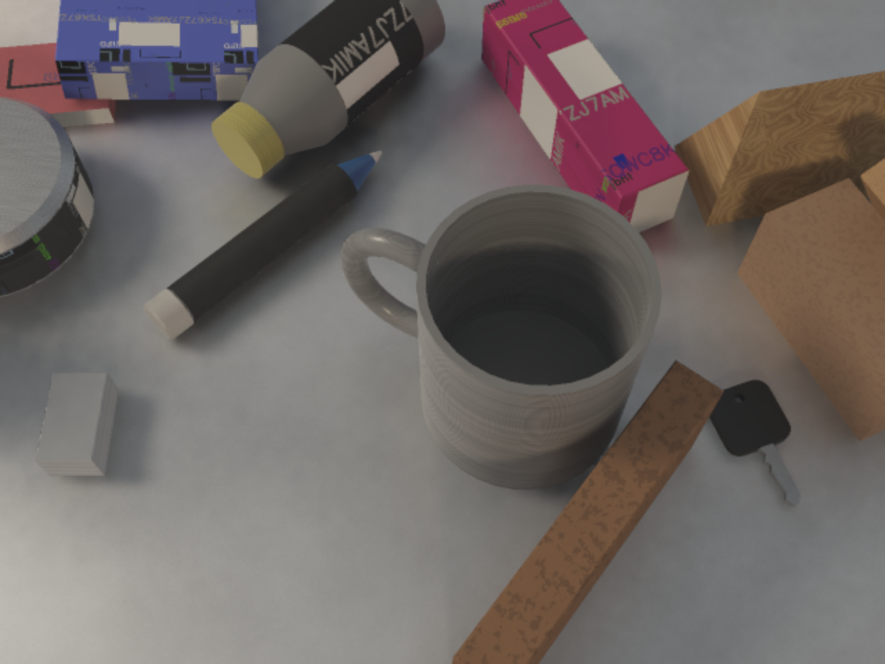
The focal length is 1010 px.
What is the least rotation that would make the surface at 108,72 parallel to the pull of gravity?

0°

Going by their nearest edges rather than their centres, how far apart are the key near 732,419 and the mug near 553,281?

3.3 cm

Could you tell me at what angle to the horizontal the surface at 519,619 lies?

0°

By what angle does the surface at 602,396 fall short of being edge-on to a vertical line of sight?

0°

